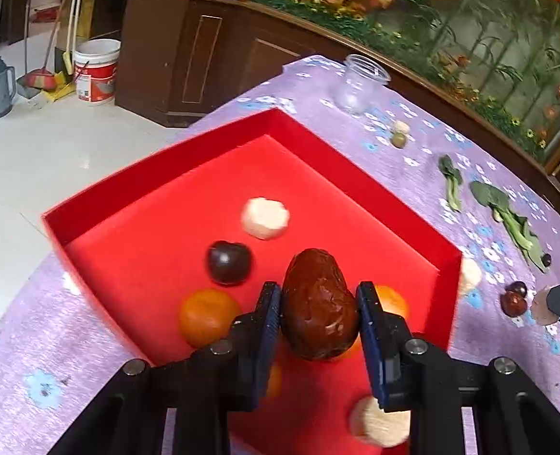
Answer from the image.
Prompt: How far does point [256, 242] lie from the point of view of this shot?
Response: ~21.0 cm

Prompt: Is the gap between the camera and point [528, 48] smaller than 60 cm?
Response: nope

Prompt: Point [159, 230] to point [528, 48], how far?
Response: ~163.3 cm

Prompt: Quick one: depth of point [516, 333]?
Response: ~23.9 cm

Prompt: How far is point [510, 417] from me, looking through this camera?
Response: ~4.0 cm

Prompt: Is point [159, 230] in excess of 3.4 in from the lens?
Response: yep

